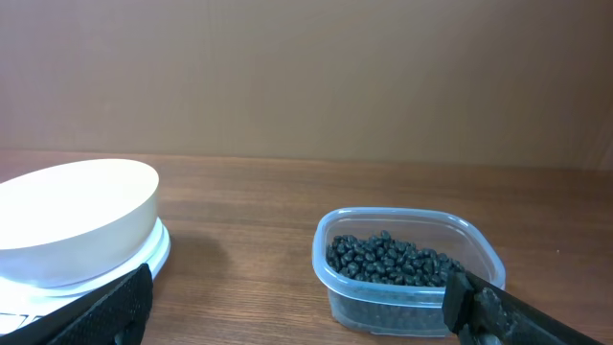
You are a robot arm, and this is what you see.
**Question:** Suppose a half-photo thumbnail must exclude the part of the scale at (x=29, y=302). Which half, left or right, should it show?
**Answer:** right

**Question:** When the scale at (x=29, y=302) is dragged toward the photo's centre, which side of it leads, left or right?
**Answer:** right

